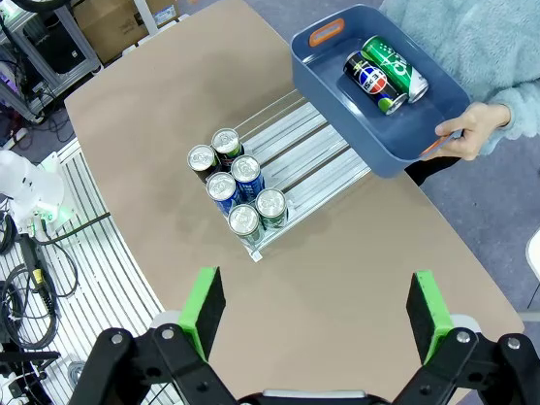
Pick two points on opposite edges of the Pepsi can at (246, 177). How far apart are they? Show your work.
True size ≈ 4.4 cm
Edges: (237, 182), (260, 171)
Size in the image = √((260 - 237)² + (182 - 171)²) = 25 px
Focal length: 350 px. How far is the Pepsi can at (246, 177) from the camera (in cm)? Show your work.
Depth = focal length × true size / size in the image = 350 × 4.4 / 25 = 61.6 cm
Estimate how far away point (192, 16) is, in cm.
89.8
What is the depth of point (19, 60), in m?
1.605
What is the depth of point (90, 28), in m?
1.569
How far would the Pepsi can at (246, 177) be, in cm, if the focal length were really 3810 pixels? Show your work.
Depth = focal length × true size / size in the image = 3810 × 4.4 / 25 = 670.6 cm
